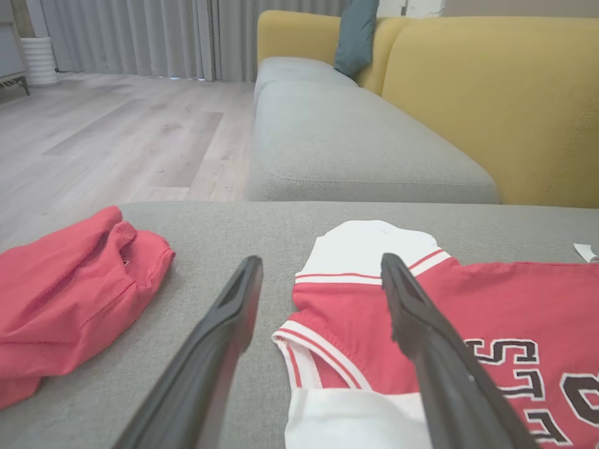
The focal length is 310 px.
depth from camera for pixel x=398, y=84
Pixel x=398, y=84 has a depth from the camera of 1.34 metres.
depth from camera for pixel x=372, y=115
Pixel x=372, y=115 has a depth from the camera of 0.98 metres.
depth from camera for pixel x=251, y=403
Pixel x=251, y=403 has a depth from the camera of 0.20 metres.
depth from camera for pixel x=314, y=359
Pixel x=314, y=359 has a depth from the camera of 0.22 metres.
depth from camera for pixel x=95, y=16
Pixel x=95, y=16 has a depth from the camera of 3.07 metres.
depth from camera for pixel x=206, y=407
Pixel x=206, y=407 has a depth from the camera of 0.06 metres.
